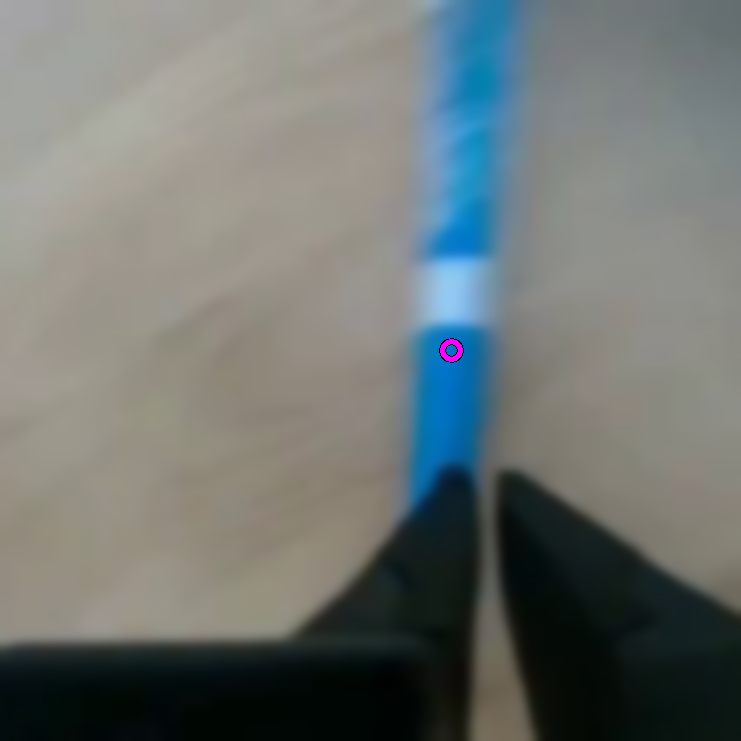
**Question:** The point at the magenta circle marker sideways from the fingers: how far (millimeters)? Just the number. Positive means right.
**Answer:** -3

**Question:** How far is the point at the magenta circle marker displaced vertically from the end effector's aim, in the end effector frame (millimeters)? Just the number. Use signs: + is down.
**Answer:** -18

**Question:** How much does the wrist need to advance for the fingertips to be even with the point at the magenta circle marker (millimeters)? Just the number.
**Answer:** 21

